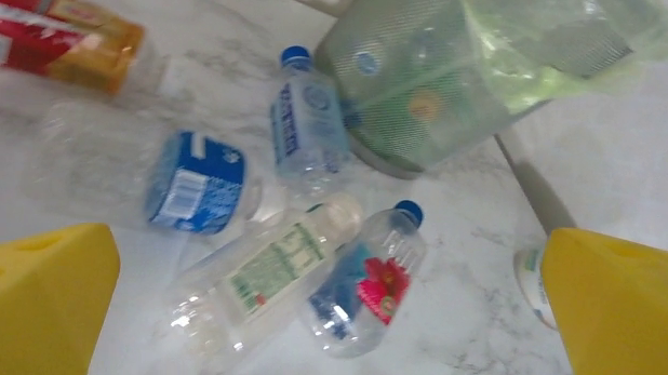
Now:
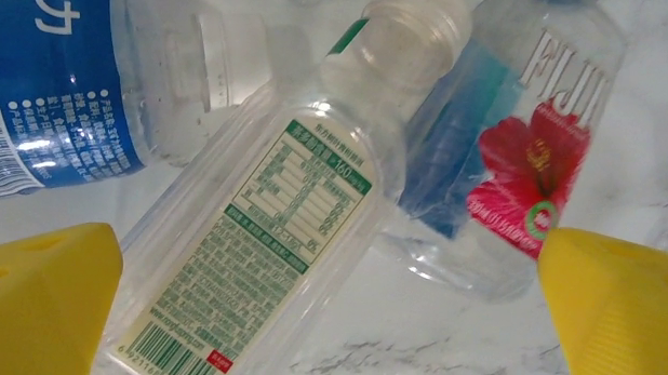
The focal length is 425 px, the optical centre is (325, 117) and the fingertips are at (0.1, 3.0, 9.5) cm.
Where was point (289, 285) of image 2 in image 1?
[289, 281]
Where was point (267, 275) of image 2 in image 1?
[282, 274]
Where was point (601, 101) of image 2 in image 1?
[415, 265]
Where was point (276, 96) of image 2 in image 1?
[290, 214]
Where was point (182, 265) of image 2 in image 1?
[252, 257]
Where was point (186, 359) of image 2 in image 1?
[249, 293]
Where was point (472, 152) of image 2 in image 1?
[361, 266]
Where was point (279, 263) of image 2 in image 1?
[287, 271]
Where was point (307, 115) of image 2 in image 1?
[303, 223]
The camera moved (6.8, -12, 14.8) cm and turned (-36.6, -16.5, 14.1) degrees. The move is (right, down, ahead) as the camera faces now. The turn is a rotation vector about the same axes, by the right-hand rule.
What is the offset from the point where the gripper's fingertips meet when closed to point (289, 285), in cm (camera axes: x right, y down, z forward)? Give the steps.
In image 1: (289, 281)
Lens distortion: small
Without the rotation = (289, 281) rotated by (36.6, 16.5, -14.1) degrees = (422, -12)
Disparity in y = -12 - 285 = -297 px
Pixels from centre = -12 - 117 = -129 px
Depth = (focal length × move down - pixels from centre × move ahead) / disparity = (425 × (-12) - (-129) × 14.8) / (-297) = (-5100 - (-1909.2)) / (-297) = -3190.8 / (-297) = 10.7 cm
Right of the camera = (x - centre x) × depth / focal length = (289 - 325) × 10.7 / 425 = -0.9 cm
Down from the camera = (y - centre y) × depth / focal length = (285 - 117) × 10.7 / 425 = 4.2 cm
From the fingertips = (right, down, depth) - fingertips = (-0.9, 4.2, 10.7) - (0.1, 3.0, 9.5) = (-1.0, 1.2, 1.2) cm
Between the fingers? maybe
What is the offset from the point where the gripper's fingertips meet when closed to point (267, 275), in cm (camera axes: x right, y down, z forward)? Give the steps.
In image 1: (282, 274)
Lens distortion: small
Without the rotation = (282, 274) rotated by (36.6, 16.5, -14.1) degrees = (413, -17)
Disparity in y = -17 - 275 = -292 px
Pixels from centre = -17 - 117 = -134 px
Depth = (focal length × move down - pixels from centre × move ahead) / disparity = (425 × (-12) - (-134) × 14.8) / (-292) = (-5100 - (-1983.2)) / (-292) = -3116.8 / (-292) = 10.7 cm
Right of the camera = (x - centre x) × depth / focal length = (267 - 325) × 10.7 / 425 = -1.5 cm
Down from the camera = (y - centre y) × depth / focal length = (275 - 117) × 10.7 / 425 = 4.0 cm
From the fingertips = (right, down, depth) - fingertips = (-1.5, 4.0, 10.7) - (0.1, 3.0, 9.5) = (-1.6, 1.0, 1.2) cm
Between the fingers? maybe
